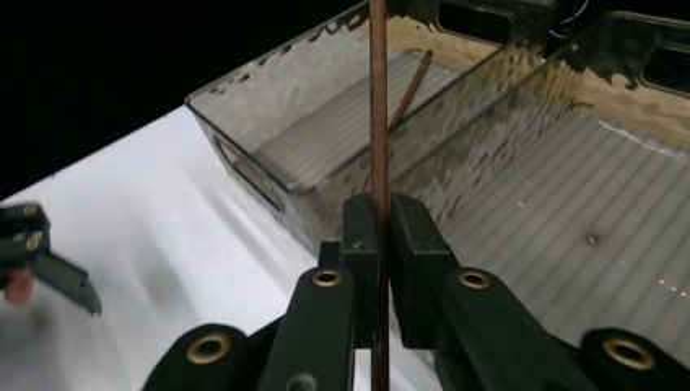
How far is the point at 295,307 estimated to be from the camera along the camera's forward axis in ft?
0.200

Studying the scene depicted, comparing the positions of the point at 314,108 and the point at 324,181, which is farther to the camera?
the point at 314,108

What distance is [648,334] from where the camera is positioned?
180mm

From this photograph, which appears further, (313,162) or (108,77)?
(108,77)

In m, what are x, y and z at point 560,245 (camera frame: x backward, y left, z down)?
(-0.219, -0.135, 0.030)

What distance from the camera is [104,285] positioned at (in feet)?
0.862

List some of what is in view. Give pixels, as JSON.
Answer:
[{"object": "thin brown chopstick", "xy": [378, 106]}]

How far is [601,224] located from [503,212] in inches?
2.28

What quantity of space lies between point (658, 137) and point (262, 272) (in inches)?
12.06

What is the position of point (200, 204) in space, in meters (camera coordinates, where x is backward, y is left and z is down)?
(-0.301, 0.122, 0.006)

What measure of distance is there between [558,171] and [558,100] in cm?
5.9

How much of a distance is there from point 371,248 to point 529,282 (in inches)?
6.84

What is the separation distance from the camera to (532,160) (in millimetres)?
267

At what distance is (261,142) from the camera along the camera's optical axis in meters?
0.334

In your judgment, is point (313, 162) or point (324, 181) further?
point (313, 162)

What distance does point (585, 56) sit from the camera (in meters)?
0.260

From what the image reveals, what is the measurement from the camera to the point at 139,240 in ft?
0.940

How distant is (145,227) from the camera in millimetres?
295
